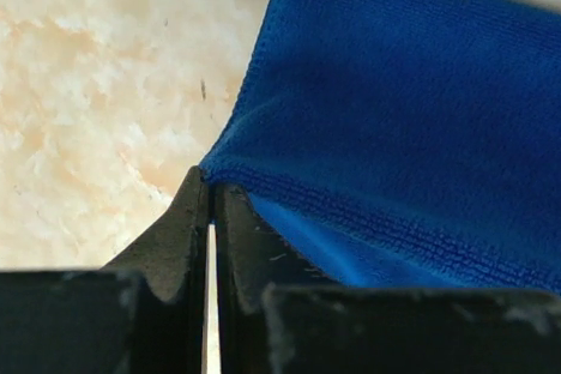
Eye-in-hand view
Side offset from my fingertips to the towel located at (464, 144)? Use millimetres.
From here, 78 mm right.

How far ahead of the fingertips is the towel located at (464, 144), measured along the gripper's pointing direction? Use millimetres.
16 mm along the approach axis.

